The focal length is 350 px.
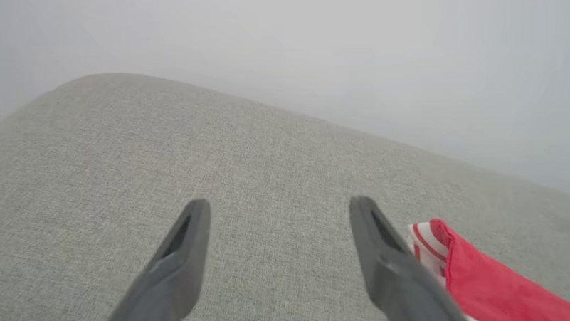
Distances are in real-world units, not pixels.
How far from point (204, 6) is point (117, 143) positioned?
0.962ft

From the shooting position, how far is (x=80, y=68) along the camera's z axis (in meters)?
0.580

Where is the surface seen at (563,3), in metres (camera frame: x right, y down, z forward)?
(0.383, -0.216, 0.466)

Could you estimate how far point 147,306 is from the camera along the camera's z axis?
0.069 meters

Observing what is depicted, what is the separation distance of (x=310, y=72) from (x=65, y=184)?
0.392 meters

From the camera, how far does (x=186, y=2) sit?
504 millimetres

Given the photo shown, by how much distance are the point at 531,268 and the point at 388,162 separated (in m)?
0.148

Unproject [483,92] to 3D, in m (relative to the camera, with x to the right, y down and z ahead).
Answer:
(0.314, -0.109, 0.550)

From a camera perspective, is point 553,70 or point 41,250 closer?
point 41,250

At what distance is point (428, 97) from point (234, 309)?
1.575ft

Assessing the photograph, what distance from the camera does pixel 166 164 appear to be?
293mm

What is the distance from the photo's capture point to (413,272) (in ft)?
0.237

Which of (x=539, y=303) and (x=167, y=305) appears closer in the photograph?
(x=167, y=305)

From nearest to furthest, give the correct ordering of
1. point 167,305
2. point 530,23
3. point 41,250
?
1. point 167,305
2. point 41,250
3. point 530,23

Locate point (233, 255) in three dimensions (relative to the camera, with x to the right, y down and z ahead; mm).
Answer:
(-34, 62, 232)

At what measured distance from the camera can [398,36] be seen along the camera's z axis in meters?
0.510

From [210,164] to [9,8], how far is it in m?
0.498

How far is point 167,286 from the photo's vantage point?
73 millimetres

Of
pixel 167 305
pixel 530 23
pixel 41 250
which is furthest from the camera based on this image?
pixel 530 23

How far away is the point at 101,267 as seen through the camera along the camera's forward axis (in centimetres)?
20.8

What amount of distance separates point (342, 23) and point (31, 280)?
46.8 cm

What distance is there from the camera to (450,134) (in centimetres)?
59.6
